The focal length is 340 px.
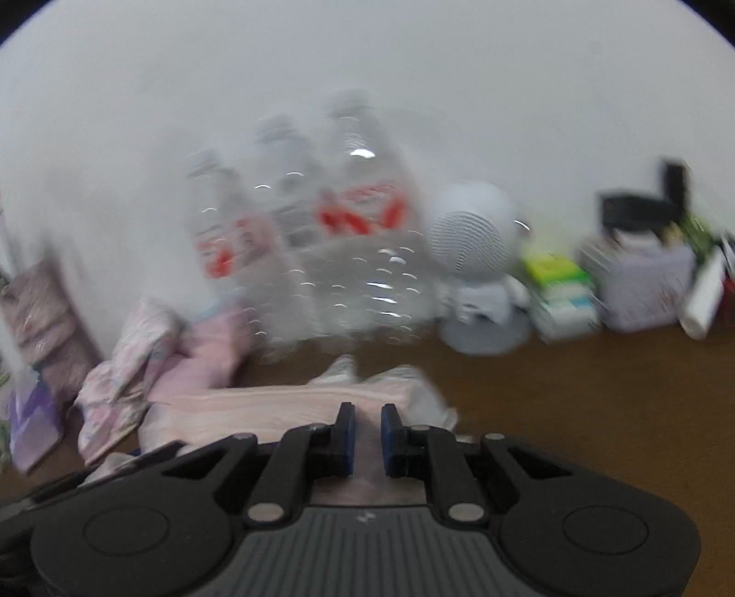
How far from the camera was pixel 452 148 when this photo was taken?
0.24 metres

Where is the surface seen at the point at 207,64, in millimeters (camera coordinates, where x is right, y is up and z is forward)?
(-156, 252, 221)

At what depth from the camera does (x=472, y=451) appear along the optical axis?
0.09m

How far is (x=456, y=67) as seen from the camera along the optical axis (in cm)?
20.7

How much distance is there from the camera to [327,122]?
246mm

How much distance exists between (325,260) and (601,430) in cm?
25.4

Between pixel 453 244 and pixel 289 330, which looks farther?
pixel 289 330

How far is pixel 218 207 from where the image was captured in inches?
10.88

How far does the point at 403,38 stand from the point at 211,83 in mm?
180

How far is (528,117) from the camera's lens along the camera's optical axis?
0.22 metres

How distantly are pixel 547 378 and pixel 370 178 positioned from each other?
221 mm

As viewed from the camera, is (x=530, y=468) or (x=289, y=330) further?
(x=289, y=330)

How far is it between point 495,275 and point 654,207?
0.19 m

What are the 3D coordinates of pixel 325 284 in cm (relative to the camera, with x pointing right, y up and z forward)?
(-3.9, 3.8, 27.9)

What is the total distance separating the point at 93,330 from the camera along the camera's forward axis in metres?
0.43

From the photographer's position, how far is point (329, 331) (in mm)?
318

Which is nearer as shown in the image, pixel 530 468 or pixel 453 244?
pixel 530 468
